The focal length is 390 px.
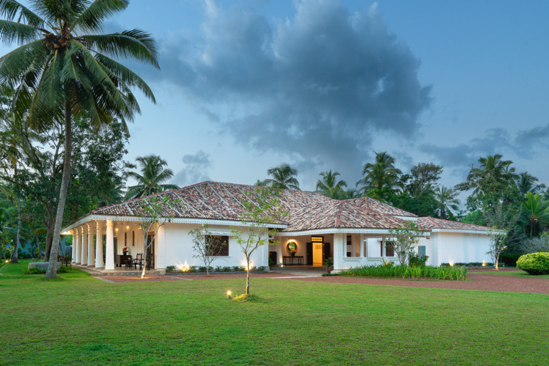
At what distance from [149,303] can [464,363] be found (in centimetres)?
648

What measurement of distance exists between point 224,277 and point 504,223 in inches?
975

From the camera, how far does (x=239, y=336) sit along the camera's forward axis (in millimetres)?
5695

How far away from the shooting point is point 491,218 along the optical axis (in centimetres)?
3083

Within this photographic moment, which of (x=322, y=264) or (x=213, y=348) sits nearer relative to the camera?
(x=213, y=348)

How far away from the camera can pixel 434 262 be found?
26.0m

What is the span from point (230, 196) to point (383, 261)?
34.3 ft

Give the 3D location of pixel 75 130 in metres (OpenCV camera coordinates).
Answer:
(-12.23, -3.24, 23.91)

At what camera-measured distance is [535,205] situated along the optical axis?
110 ft

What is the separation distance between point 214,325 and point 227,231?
14.3 metres

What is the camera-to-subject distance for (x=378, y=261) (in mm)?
21297

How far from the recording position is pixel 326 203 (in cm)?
2545

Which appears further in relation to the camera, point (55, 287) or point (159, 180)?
point (159, 180)

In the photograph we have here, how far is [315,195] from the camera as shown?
31.8 m

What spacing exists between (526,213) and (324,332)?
35.2 m

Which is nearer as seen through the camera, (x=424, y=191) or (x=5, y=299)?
(x=5, y=299)

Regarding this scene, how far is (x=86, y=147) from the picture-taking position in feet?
79.1

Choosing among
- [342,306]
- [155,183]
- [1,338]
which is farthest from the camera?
[155,183]

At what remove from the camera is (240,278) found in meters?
16.6

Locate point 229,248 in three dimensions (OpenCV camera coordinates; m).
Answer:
(-2.43, 3.57, 21.11)

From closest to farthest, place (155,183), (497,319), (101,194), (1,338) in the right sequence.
(1,338) < (497,319) < (101,194) < (155,183)

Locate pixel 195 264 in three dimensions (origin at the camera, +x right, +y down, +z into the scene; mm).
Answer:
(-4032, 4190, 20000)

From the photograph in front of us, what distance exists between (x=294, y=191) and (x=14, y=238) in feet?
94.1
